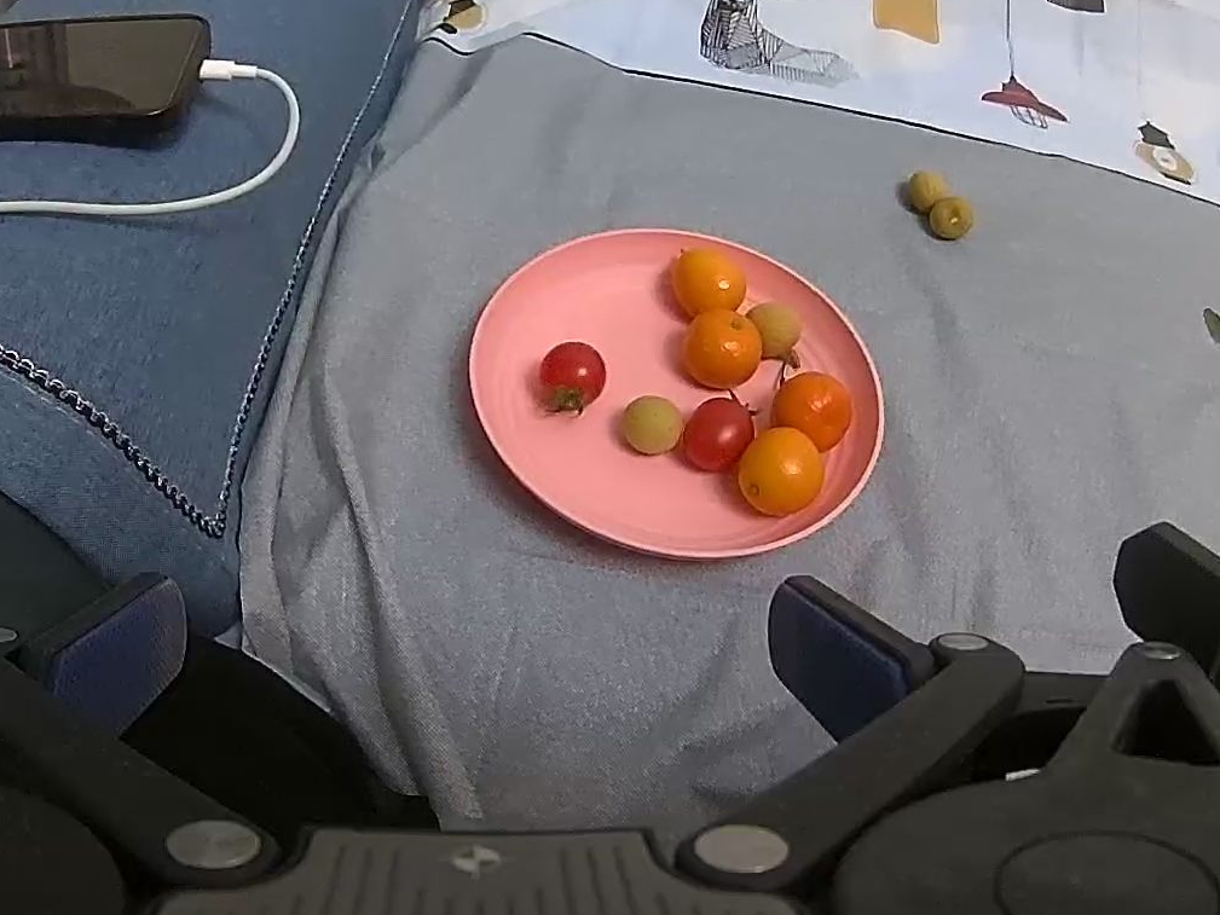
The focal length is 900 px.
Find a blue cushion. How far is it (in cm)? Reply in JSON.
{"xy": [93, 368], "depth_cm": 27.5}
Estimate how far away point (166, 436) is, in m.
0.301
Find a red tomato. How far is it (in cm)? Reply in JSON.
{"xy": [718, 433], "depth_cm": 38.3}
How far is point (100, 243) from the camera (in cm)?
29.3
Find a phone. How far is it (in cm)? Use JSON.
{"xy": [114, 79], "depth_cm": 31.9}
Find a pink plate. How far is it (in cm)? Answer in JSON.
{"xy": [597, 291], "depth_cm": 46.1}
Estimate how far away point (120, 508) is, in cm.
27.2
